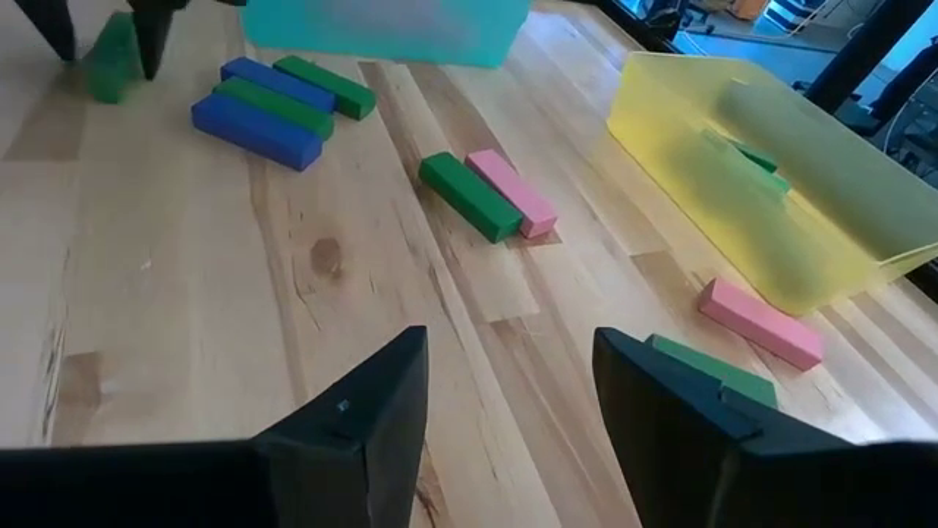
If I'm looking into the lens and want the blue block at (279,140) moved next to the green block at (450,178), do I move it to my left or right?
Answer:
left
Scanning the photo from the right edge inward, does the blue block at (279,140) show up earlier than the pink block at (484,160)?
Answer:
no
